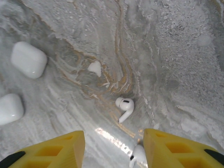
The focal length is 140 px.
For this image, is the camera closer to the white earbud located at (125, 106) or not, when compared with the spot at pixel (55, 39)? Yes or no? Yes.
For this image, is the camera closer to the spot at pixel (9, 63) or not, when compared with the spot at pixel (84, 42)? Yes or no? No.
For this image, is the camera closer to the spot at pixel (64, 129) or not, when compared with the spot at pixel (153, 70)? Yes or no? No.
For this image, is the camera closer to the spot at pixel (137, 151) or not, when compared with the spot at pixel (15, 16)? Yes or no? Yes.
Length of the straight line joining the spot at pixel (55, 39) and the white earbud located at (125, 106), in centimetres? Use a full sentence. In the real scene, the spot at pixel (55, 39) and the white earbud located at (125, 106) are separated by 14.4 centimeters, point to point.
